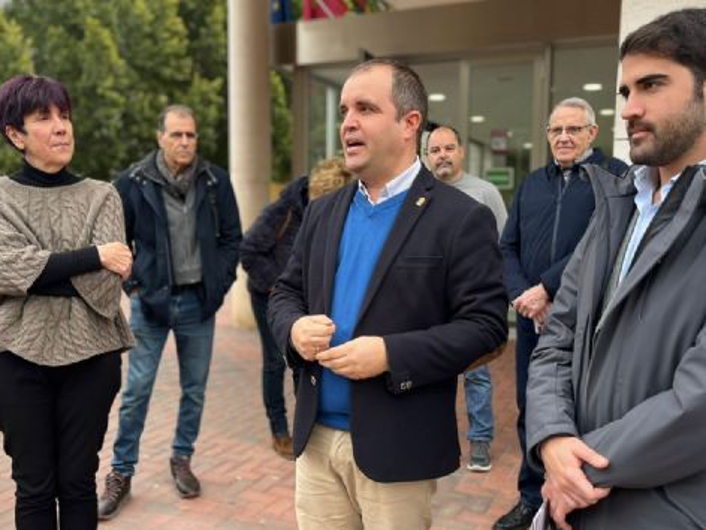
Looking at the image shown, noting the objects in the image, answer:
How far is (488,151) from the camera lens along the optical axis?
429 inches

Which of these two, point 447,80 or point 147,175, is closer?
point 147,175

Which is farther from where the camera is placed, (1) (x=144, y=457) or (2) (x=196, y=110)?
(2) (x=196, y=110)

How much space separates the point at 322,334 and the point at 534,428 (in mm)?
652

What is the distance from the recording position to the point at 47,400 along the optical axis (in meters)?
2.82

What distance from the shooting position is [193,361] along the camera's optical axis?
446 centimetres

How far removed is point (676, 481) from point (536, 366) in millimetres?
477

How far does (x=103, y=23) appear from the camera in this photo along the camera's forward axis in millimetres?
22699

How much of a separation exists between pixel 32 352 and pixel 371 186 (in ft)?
4.84

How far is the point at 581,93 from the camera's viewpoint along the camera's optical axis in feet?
33.7

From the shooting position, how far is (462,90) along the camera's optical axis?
10882 millimetres

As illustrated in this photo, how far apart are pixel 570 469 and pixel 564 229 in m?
2.33

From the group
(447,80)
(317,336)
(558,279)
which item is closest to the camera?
(317,336)

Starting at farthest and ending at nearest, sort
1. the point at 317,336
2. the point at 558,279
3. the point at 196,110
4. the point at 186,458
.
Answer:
the point at 196,110 → the point at 186,458 → the point at 558,279 → the point at 317,336

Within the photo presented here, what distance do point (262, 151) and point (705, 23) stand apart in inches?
360

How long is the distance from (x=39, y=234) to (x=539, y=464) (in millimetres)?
2091

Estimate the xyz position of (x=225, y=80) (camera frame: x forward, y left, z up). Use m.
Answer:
(25.07, 4.42, 6.37)

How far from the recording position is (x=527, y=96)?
1051 cm

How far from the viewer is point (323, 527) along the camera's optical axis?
233cm

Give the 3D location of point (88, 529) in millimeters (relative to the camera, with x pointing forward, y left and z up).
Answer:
(2946, 1094, -1094)

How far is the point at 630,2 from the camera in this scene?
3.72m

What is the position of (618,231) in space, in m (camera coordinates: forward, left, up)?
(1.81, -0.66, 0.08)

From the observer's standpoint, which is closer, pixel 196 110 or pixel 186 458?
pixel 186 458
